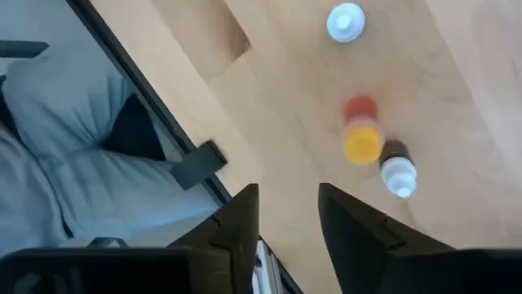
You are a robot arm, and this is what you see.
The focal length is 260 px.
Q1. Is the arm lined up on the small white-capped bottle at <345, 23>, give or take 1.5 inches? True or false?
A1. False.

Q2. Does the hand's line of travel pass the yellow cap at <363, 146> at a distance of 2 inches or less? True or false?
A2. True.

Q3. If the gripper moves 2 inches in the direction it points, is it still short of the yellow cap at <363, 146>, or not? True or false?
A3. False.

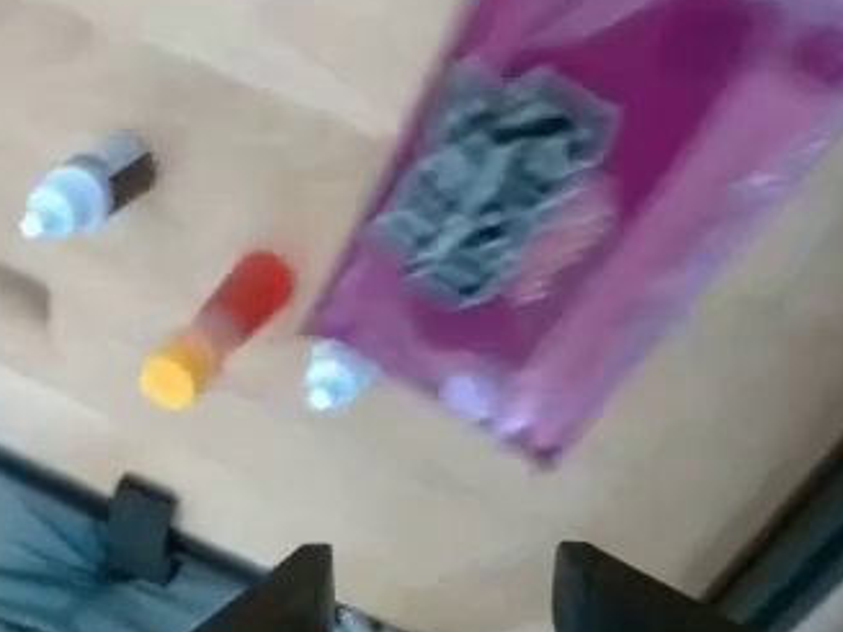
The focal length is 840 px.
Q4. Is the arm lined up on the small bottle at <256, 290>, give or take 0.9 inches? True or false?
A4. False.

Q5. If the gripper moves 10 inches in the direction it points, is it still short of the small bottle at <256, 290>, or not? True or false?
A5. False.

